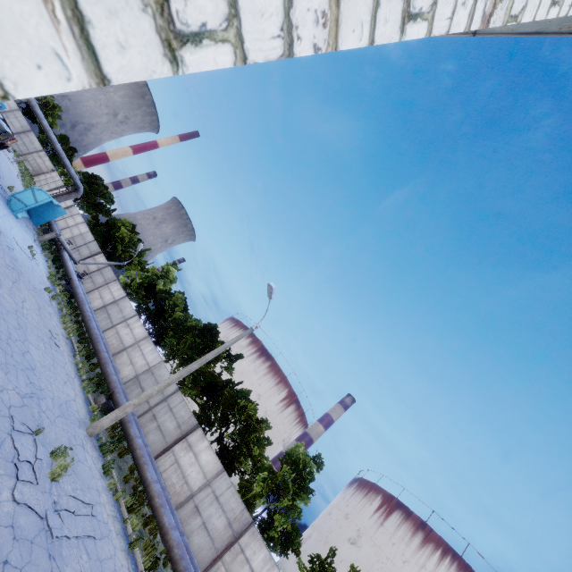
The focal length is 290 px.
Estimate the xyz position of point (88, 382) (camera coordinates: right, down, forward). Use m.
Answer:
(-10.59, 5.21, 15.37)

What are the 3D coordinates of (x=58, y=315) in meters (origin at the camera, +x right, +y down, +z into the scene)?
(-14.34, 1.83, 18.03)

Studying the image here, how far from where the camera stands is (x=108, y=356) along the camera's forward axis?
18.5m

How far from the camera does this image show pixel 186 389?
21516 mm

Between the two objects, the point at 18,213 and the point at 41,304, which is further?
the point at 18,213

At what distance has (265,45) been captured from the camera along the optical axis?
113 cm

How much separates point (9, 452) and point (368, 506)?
84.0m

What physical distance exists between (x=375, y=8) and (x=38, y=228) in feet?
113

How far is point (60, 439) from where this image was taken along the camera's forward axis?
31.9 ft

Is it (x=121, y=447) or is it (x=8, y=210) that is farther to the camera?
(x=8, y=210)

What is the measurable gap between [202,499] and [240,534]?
98.5 inches

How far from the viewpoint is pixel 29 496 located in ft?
22.7

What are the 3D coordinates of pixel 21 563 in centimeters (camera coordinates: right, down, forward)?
(-533, 559, 576)

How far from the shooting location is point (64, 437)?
10.0 metres

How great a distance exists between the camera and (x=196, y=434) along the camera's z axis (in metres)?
16.7

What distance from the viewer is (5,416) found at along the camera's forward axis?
25.7 ft

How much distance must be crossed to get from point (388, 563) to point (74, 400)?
74.3 metres

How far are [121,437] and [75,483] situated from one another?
21.7 feet

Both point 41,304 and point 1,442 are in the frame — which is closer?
point 1,442

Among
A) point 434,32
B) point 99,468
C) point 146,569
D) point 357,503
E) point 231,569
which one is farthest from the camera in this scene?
point 357,503

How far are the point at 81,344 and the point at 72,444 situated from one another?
30.0 feet

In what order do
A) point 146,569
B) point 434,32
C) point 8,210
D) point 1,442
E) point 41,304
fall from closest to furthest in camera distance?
point 434,32
point 1,442
point 146,569
point 41,304
point 8,210

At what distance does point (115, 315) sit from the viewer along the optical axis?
23.9m
